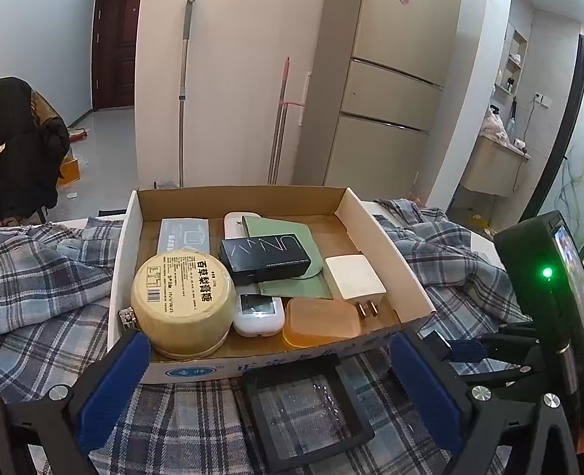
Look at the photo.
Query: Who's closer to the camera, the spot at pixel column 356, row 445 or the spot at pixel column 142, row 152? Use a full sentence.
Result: When the spot at pixel column 356, row 445 and the spot at pixel column 142, row 152 are compared by distance to the camera, the closer is the spot at pixel column 356, row 445.
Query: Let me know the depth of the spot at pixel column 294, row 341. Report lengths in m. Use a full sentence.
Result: The range from the camera to the spot at pixel column 294, row 341 is 0.20 m.
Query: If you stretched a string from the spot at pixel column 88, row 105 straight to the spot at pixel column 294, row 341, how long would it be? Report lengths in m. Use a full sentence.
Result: A string stretched from the spot at pixel column 88, row 105 to the spot at pixel column 294, row 341 would measure 4.35 m.
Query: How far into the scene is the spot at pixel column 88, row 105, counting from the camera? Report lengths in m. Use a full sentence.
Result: The camera sees the spot at pixel column 88, row 105 at a depth of 2.96 m.
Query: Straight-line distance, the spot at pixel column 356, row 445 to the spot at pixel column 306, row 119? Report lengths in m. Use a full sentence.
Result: Measured point to point, the spot at pixel column 356, row 445 and the spot at pixel column 306, row 119 are 1.59 m apart.
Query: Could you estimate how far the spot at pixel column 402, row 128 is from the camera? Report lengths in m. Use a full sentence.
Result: The range from the camera to the spot at pixel column 402, row 128 is 1.23 m.
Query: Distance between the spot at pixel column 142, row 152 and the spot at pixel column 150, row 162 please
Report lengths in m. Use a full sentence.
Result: The real-world distance between the spot at pixel column 142, row 152 and the spot at pixel column 150, row 162 is approximately 0.07 m.
